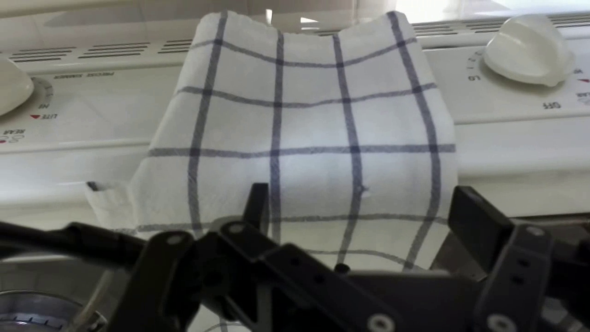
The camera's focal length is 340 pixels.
Need depth of point (109, 103) from the camera. (Unit: m)
Answer: 0.218
How far is point (197, 246) away from point (109, 103), in m?
Answer: 0.153
Which would the camera see as farther away: point (197, 246) or point (523, 201)?
Answer: point (523, 201)
Point (527, 189) and point (521, 129): distance, in m?
Answer: 0.034
Q: distance between point (523, 201) and point (300, 181), in m?
Answer: 0.129
